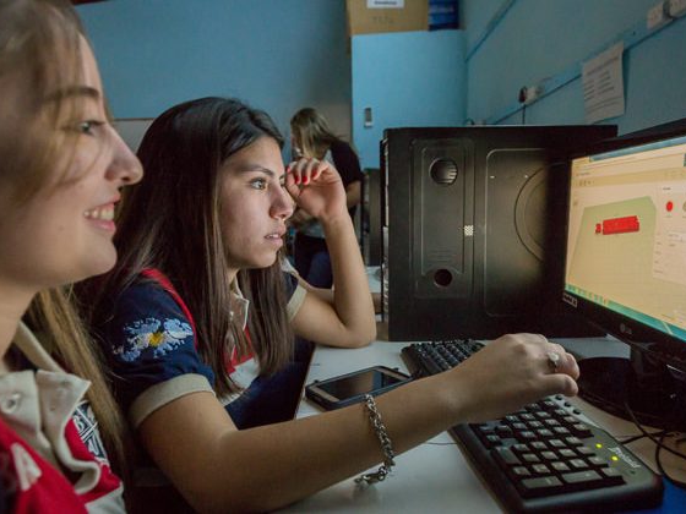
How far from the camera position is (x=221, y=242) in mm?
836

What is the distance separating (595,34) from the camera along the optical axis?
3.87 feet

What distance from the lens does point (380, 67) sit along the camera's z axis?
2514 millimetres

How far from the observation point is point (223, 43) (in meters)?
3.46

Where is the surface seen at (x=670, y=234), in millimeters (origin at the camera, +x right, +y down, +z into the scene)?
(391, -27, 624)

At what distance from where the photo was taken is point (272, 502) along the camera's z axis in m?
0.48

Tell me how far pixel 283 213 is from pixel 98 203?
1.55 feet

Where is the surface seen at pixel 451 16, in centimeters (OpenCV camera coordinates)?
(55, -123, 260)

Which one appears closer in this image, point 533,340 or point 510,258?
point 533,340

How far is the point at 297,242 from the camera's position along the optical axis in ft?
8.05

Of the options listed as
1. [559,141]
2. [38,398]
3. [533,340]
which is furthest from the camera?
[559,141]

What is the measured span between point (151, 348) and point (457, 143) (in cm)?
66

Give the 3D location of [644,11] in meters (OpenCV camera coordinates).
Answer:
(0.56, -0.46, 0.97)

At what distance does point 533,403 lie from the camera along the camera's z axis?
0.56m

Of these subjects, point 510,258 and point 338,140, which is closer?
point 510,258

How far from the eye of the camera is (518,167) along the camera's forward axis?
3.18 ft

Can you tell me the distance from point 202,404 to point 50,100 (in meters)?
0.36

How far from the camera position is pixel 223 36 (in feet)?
11.3

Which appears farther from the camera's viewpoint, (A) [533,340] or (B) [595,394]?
(B) [595,394]

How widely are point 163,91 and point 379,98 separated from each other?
6.07ft

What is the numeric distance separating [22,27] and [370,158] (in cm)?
230

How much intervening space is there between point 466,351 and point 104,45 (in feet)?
12.2

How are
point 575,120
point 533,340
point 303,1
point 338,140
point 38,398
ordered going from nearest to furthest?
point 38,398 → point 533,340 → point 575,120 → point 338,140 → point 303,1
